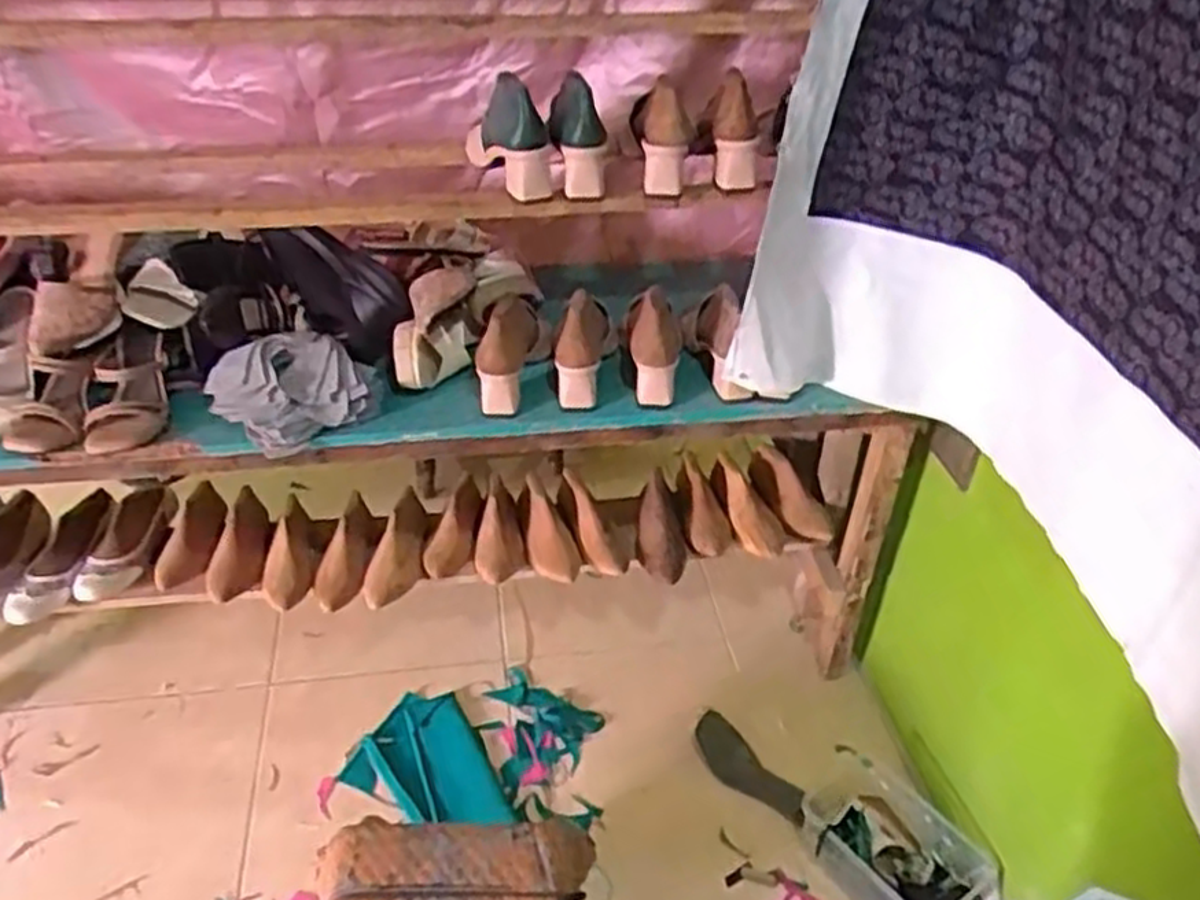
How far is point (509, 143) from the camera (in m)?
1.18
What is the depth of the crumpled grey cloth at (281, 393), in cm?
121.2
